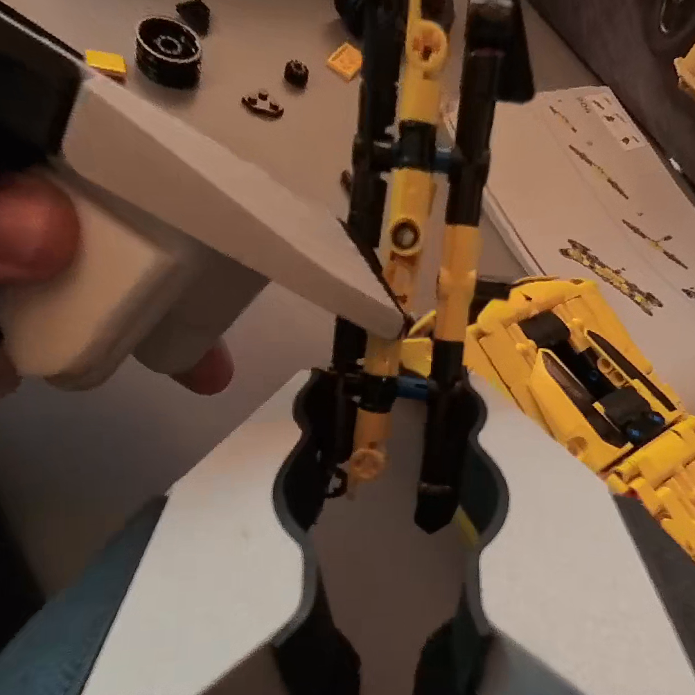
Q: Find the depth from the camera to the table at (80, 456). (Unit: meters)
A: 0.207 m.
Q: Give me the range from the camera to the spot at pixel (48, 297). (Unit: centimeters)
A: 11.5 cm.
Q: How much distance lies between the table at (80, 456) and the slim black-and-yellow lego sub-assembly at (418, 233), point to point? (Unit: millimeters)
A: 157 mm.
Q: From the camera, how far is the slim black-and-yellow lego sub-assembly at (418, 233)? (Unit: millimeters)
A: 114 mm.
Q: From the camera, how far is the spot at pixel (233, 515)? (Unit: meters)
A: 0.088 m.
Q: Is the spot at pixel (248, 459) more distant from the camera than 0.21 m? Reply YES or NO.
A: NO.
